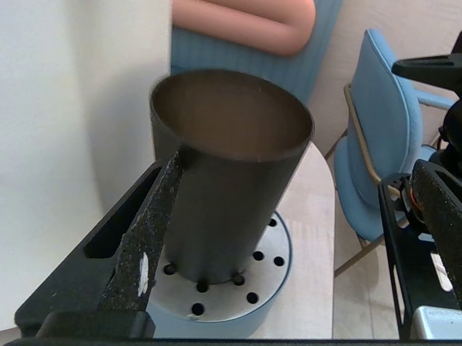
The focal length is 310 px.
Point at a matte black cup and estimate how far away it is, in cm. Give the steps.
Position in the image: (235, 124)
Edges: (226, 70), (247, 264)
Apparent size = sqrt((247 - 226)^2 + (264 - 70)^2) = 195 px
True size: about 11.7 cm
Depth = focal length * true size / apparent size = 310 * 11.7 / 195 = 18.6 cm
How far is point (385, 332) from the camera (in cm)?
104.6
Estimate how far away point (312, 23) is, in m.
0.98
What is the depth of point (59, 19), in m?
0.11
